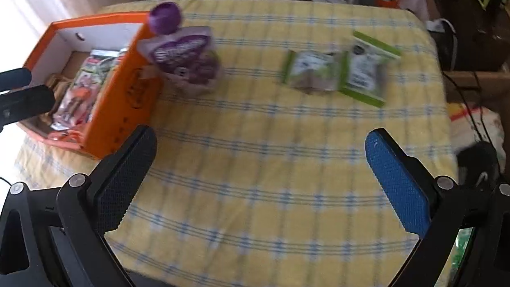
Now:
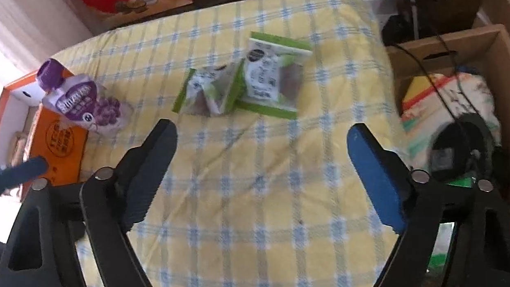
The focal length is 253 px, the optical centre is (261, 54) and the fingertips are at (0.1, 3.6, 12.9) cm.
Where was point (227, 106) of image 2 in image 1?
[337, 86]
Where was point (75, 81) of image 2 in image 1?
[190, 32]
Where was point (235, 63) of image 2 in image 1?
[340, 53]
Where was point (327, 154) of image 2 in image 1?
[406, 139]
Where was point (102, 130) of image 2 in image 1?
[189, 89]
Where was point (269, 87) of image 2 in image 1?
[368, 78]
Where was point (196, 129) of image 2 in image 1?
[295, 103]
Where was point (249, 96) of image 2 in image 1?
[347, 83]
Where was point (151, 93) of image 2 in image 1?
[244, 63]
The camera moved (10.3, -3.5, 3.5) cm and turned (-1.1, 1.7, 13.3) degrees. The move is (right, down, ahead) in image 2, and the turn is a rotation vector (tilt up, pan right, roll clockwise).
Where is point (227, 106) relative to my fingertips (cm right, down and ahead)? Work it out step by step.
In image 1: (337, 86)
Lens distortion: small
Corrected for the turn = (337, 86) rotated by (1.1, -1.7, -13.3) degrees = (334, 64)
Disparity in x = 334 - 227 = 107 px
Pixels from centre = 334 - 261 = 73 px
Depth = (focal length * move right - pixels from centre * move ahead) / disparity = (253 * 10.3 - 73 * 3.5) / 107 = (2605.9 - 255.5) / 107 = 2350.4 / 107 = 22.0 cm
Right of the camera = (x - centre x) * depth / focal length = (227 - 261) * 22.0 / 253 = -3.0 cm
Down from the camera = (y - centre y) * depth / focal length = (106 - 54) * 22.0 / 253 = 4.5 cm
From the fingertips = (right, down, depth) - fingertips = (-3.0, 4.5, 22.0) - (0.1, 3.6, 12.9) = (-3.1, 0.9, 9.1) cm
Between the fingers? no
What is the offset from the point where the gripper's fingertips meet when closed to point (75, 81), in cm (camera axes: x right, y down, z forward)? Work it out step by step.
In image 1: (190, 32)
Lens distortion: too large to triangulate
Estimated depth ≈ 19.5 cm
Right of the camera ≈ -18.0 cm
Down from the camera ≈ 2.6 cm
From the fingertips = (right, down, depth) - fingertips = (-18.0, 2.6, 19.5) - (0.1, 3.6, 12.9) = (-18.1, -1.0, 6.6) cm
Between the fingers? no
